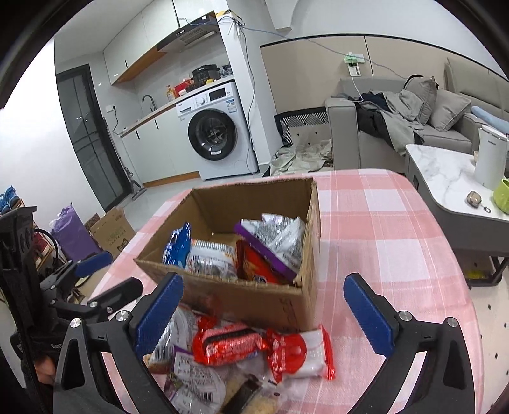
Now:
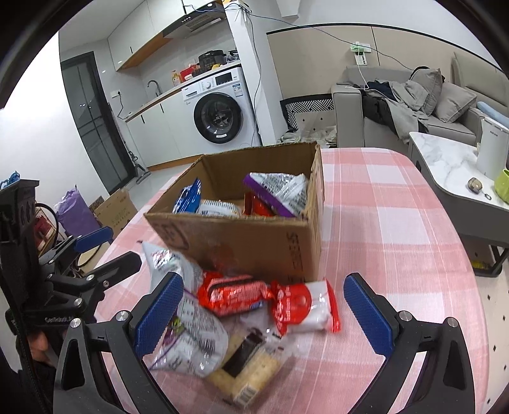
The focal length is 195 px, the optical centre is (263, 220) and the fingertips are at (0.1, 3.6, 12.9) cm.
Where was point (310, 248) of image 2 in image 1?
[304, 309]
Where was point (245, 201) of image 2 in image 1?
[237, 246]
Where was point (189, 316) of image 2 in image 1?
[186, 374]
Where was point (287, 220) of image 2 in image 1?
[280, 288]
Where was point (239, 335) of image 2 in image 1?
[236, 381]
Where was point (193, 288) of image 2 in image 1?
[189, 339]
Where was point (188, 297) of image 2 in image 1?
[183, 356]
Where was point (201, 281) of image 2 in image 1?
[195, 329]
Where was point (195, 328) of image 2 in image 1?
[193, 384]
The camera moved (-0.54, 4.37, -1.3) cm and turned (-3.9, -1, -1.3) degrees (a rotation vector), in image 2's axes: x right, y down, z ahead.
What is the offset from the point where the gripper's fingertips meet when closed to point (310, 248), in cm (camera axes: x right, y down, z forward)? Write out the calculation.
Same point in image 1: (304, 309)
Lens distortion: too large to triangulate
Depth ~ 17.7 cm
Right of the camera = (x - centre x) * depth / focal length = (310 - 263) * 17.7 / 195 = 4.3 cm
Down from the camera = (y - centre y) * depth / focal length = (248 - 220) * 17.7 / 195 = 2.5 cm
From the fingertips = (right, down, depth) - fingertips = (4.3, 2.5, 17.7) - (0.1, 3.6, 12.9) = (4.2, -1.1, 4.8) cm
Between the fingers? no
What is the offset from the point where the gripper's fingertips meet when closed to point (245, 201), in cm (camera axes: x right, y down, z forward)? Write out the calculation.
Same point in image 1: (237, 246)
Lens distortion: small
Without the rotation = (237, 246) rotated by (3.9, 1, 1.3) degrees = (240, 232)
Disparity in y = 232 - 201 = 31 px
Pixels from centre = 232 - 220 = 12 px
Depth = (focal length * move down - pixels from centre * move ahead) / disparity = (195 * 4.37 - 12 * (-1.3)) / 31 = (852.15 - (-15.6)) / 31 = 867.75 / 31 = 28.0 cm
Right of the camera = (x - centre x) * depth / focal length = (245 - 263) * 28.0 / 195 = -2.6 cm
Down from the camera = (y - centre y) * depth / focal length = (201 - 220) * 28.0 / 195 = -2.7 cm
From the fingertips = (right, down, depth) - fingertips = (-2.6, -2.7, 28.0) - (0.1, 3.6, 12.9) = (-2.7, -6.3, 15.1) cm
Between the fingers? no
